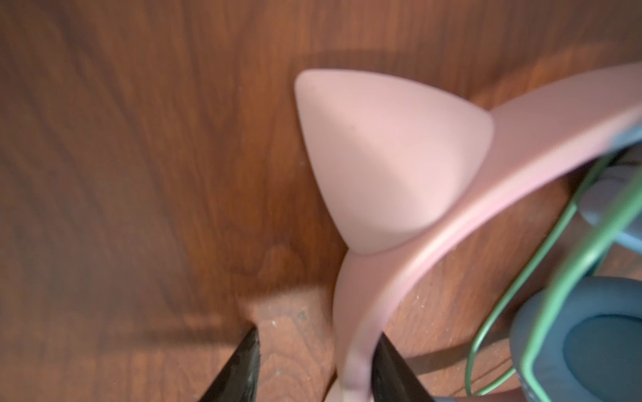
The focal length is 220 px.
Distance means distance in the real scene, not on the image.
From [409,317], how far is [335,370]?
48 mm

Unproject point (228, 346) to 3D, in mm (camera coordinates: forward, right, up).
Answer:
(95, -37, -54)

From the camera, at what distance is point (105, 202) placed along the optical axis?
0.204 ft

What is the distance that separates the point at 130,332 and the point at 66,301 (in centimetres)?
2.1

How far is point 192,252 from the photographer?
2.92 inches

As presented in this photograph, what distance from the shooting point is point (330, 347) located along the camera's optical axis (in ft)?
0.367

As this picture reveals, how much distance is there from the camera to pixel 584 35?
0.245 ft

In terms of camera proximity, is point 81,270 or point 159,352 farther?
point 159,352

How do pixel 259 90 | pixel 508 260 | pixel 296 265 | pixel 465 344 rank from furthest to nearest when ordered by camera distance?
pixel 465 344, pixel 508 260, pixel 296 265, pixel 259 90

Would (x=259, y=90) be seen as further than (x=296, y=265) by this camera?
No

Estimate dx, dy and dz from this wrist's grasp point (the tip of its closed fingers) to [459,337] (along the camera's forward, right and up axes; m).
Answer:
(0.042, 0.088, -0.022)

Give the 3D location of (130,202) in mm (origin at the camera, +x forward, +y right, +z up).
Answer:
(64, -52, 2)

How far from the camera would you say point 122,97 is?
54 mm

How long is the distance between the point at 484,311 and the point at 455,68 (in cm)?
12.6

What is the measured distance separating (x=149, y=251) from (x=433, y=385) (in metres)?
0.189

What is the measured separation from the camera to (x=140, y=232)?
6.8 centimetres

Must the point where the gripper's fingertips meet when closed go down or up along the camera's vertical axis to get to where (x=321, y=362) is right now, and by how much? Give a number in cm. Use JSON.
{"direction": "down", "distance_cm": 2.2}

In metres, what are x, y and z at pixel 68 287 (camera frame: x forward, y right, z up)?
(0.070, -0.076, -0.023)

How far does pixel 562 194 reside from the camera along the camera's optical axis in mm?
104

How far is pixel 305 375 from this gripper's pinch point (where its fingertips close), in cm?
3.7

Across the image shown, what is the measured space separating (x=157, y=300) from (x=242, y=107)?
6.8cm

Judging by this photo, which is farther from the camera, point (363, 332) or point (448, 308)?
point (448, 308)

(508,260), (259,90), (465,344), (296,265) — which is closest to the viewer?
(259,90)

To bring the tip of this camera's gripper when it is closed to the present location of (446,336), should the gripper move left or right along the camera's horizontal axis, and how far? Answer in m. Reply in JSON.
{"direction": "right", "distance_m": 0.077}

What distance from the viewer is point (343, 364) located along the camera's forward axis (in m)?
0.071

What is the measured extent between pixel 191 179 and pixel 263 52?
0.122 ft

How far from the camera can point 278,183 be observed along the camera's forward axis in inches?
2.80
